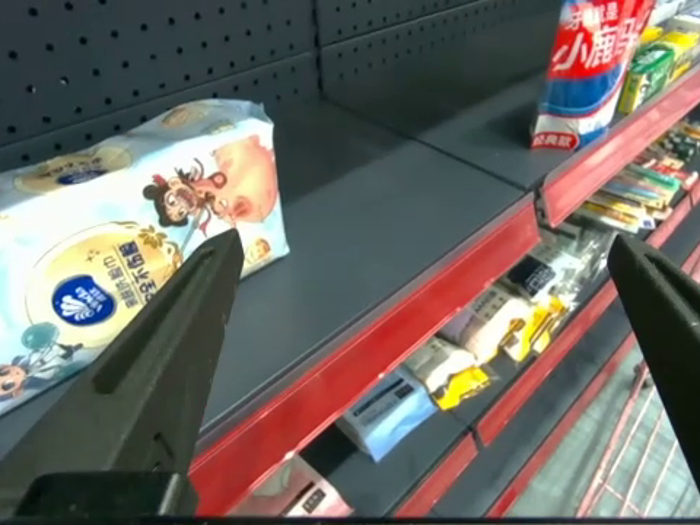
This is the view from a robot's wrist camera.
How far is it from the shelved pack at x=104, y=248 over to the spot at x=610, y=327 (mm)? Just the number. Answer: 1301
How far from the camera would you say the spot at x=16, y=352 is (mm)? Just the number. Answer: 269
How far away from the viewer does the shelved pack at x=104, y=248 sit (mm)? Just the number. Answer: 275
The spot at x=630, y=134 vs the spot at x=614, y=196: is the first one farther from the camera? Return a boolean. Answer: False
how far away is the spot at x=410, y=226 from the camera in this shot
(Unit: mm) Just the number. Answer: 387
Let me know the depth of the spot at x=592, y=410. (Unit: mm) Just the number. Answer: 1200
